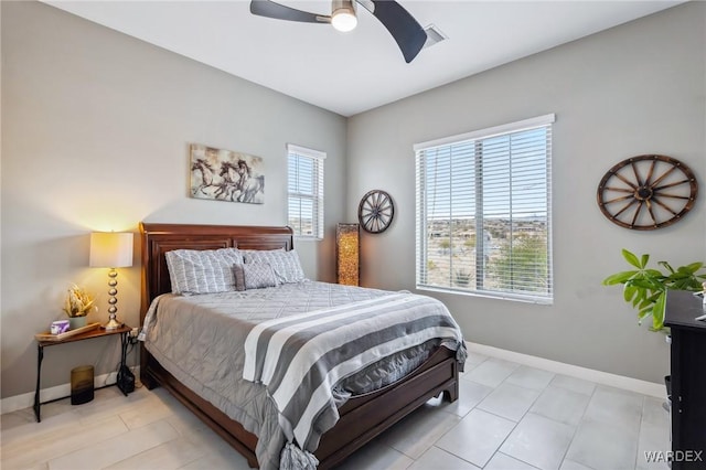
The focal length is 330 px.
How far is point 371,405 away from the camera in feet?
6.26

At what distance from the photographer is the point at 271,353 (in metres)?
1.71

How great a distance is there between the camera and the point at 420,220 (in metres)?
4.32

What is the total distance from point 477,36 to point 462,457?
3.36m

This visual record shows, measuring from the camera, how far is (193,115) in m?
3.51

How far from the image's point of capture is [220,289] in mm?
3020

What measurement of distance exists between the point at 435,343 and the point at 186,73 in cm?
354

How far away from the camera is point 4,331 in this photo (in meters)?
2.49

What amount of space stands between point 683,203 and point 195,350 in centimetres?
381

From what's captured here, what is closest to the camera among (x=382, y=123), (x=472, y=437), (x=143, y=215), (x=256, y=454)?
(x=256, y=454)

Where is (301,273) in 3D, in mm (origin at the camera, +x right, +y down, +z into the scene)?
(-584, 434, 3799)

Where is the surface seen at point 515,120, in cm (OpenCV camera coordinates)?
(170, -120, 349)

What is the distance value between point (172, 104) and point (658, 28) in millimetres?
4381

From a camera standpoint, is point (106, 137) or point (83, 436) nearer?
point (83, 436)

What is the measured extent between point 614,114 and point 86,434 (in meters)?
4.73

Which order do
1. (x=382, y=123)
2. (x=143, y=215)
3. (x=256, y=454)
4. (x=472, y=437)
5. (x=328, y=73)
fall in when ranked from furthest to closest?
(x=382, y=123), (x=328, y=73), (x=143, y=215), (x=472, y=437), (x=256, y=454)

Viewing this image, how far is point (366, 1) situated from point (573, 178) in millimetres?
2448

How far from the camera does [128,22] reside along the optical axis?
2895 mm

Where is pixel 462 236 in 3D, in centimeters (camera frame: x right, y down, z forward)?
(129, 2, 392)

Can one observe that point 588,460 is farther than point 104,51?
No

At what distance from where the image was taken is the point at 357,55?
11.2ft

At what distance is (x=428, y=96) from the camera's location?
4.22 metres

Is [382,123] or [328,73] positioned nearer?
[328,73]
